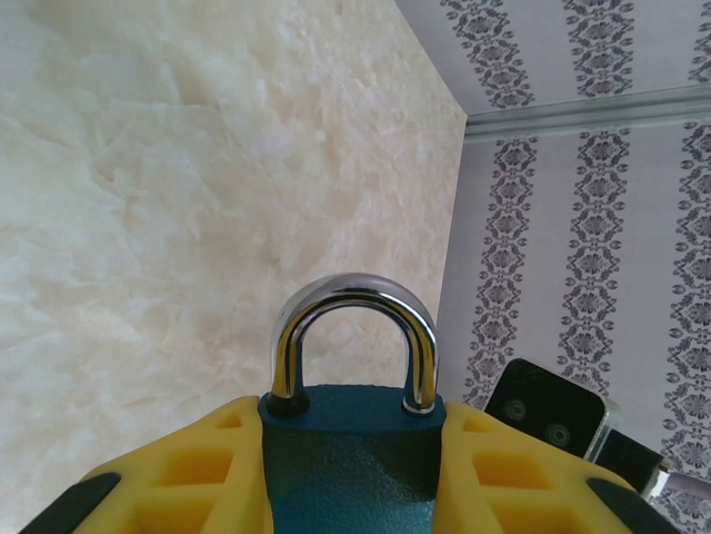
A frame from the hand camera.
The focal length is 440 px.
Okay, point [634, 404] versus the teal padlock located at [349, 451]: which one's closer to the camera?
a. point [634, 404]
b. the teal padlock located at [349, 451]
b. the teal padlock located at [349, 451]
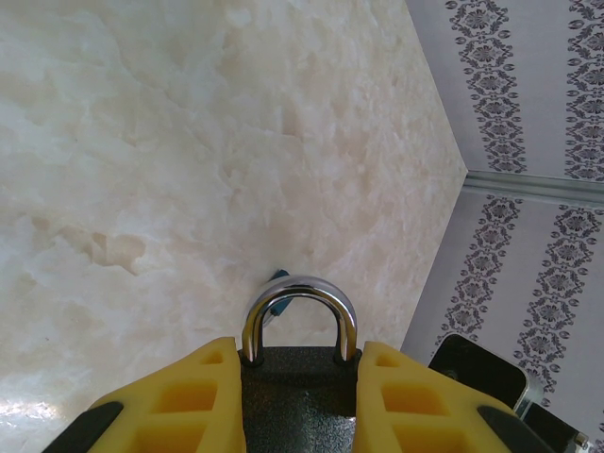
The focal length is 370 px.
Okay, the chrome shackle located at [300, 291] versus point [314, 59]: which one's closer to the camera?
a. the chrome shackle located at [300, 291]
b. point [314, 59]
a. the chrome shackle located at [300, 291]
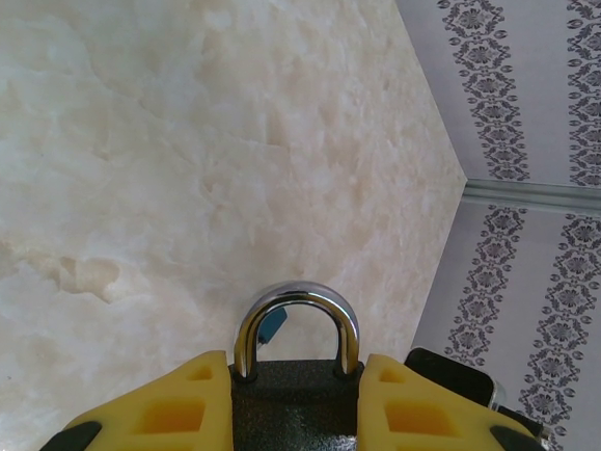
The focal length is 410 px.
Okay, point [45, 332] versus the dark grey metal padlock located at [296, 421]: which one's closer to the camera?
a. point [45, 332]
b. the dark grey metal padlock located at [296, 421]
b. the dark grey metal padlock located at [296, 421]
